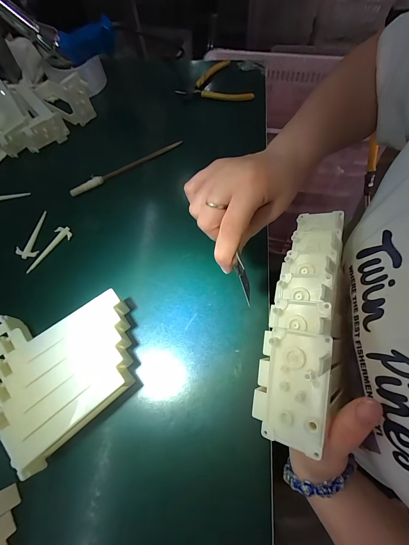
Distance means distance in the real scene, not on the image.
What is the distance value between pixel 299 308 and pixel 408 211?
118mm

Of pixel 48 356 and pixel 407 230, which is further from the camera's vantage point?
pixel 48 356

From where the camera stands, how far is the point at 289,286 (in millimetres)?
210

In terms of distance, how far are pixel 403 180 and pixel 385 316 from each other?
11.8cm

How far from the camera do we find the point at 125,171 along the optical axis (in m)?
0.46

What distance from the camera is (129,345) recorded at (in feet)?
1.09

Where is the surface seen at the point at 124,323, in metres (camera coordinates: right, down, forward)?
(-0.107, 0.069, 0.344)

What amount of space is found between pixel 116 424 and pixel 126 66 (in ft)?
2.28

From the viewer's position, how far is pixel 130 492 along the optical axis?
0.27 m

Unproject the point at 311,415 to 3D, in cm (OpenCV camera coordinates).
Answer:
(7.0, 9.4, 16.3)

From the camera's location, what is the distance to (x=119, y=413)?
11.77 inches

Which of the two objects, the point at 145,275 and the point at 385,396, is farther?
the point at 145,275

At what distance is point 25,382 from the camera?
0.893ft

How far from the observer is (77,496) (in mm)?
268

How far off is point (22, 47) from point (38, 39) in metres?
0.16

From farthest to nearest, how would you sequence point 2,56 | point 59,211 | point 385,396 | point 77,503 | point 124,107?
point 124,107 > point 2,56 > point 59,211 > point 77,503 > point 385,396

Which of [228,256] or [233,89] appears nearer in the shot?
[228,256]

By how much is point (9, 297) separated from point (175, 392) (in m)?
0.28

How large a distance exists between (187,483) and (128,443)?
0.08 metres

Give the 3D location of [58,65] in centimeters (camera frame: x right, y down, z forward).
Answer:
(-28.1, -39.7, 52.1)

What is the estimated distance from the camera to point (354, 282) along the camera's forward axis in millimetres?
238

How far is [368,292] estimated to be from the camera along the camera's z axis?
8.59 inches

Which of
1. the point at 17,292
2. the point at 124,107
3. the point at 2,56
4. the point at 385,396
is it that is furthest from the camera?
the point at 124,107
